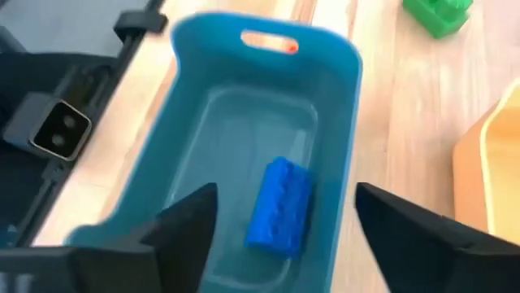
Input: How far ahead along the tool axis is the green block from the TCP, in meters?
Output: 0.200
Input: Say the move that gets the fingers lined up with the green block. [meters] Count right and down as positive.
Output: 0.173, -0.089
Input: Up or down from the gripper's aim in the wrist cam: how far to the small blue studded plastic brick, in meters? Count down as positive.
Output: 0.063
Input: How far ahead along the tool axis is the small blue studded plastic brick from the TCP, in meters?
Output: 0.062
